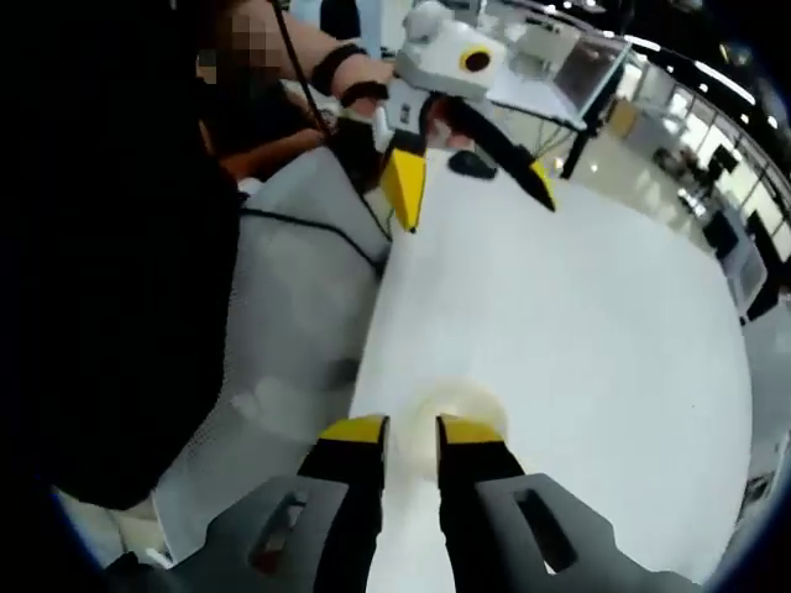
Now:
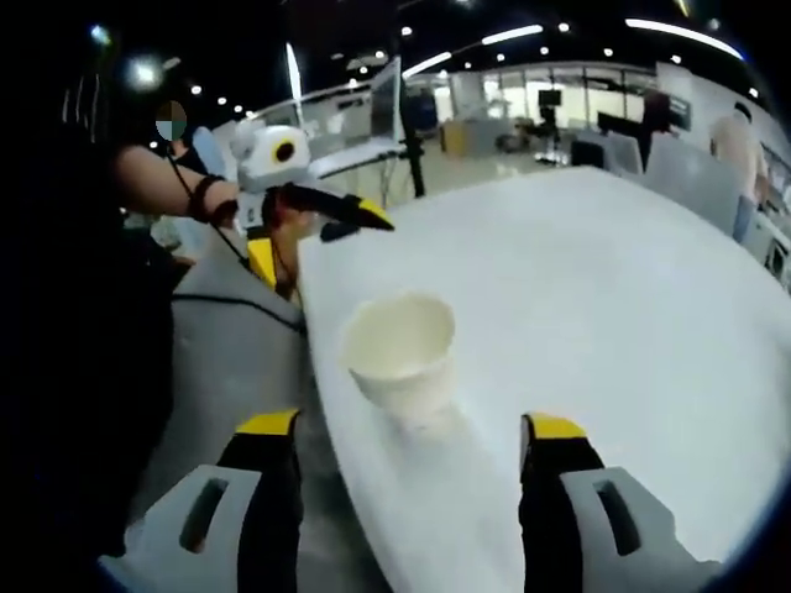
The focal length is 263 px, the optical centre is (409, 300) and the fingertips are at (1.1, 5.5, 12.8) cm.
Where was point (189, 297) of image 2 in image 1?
[262, 213]
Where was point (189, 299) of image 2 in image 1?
[262, 216]
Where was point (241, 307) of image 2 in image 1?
[325, 233]
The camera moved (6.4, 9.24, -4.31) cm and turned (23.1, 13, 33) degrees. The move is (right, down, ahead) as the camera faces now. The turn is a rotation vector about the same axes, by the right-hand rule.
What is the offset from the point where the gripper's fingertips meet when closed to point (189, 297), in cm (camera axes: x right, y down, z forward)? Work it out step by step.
Same point in image 1: (262, 213)
Lens distortion: large, but it mostly cancels out here
Corrected for the turn = (262, 213) rotated by (-23.1, -13, -33) degrees = (172, 443)
Disparity in y = 443 − 297 = 146 px
Pixels from centre = 443 − 300 = 143 px
Depth = (focal length × move down − pixels from centre × move ahead) ÷ disparity = (263 × 9.24 − 143 × (-4.31)) ÷ 146 = (2430.12 − (-616.33)) ÷ 146 = 3046.45 ÷ 146 = 20.9 cm
Right of the camera ≈ -23.6 cm
Down from the camera ≈ -0.4 cm
From the fingertips = (right, down, depth) − fingertips = (-23.6, -0.4, 20.9) − (1.1, 5.5, 12.8) = (-24.7, -5.9, 8.1) cm
Would the fingertips close on that exact spot? no
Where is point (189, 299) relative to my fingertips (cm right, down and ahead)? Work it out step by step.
Same point in image 1: (262, 216)
Lens distortion: large, but it mostly cancels out here
Corrected for the turn = (262, 216) rotated by (-23.1, -13, -33) degrees = (173, 446)
Disparity in y = 446 − 299 = 147 px
Pixels from centre = 446 − 300 = 146 px
Depth = (focal length × move down − pixels from centre × move ahead) ÷ disparity = (263 × 9.24 − 146 × (-4.31)) ÷ 147 = (2430.12 − (-629.26)) ÷ 147 = 3059.38 ÷ 147 = 20.8 cm
Right of the camera ≈ -23.4 cm
Down from the camera ≈ -0.1 cm
From the fingertips = (right, down, depth) − fingertips = (-23.4, -0.1, 20.8) − (1.1, 5.5, 12.8) = (-24.5, -5.6, 8.0) cm
Would the fingertips close on that exact spot? no
